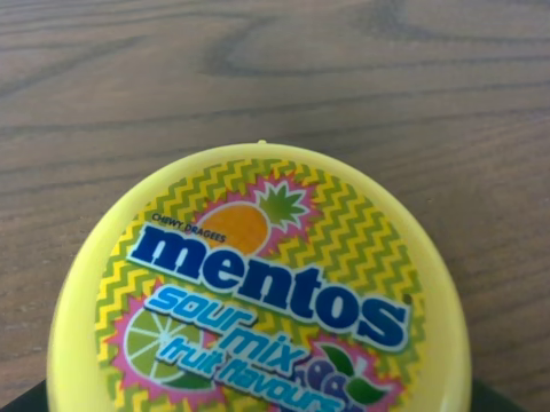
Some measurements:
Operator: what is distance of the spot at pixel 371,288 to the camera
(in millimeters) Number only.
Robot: 68
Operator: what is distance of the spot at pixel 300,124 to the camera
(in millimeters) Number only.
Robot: 173
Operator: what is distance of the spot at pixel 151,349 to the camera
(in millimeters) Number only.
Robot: 60
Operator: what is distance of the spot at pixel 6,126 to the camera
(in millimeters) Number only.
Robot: 172
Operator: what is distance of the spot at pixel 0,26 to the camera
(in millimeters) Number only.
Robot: 205
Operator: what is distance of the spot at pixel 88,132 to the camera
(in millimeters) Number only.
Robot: 170
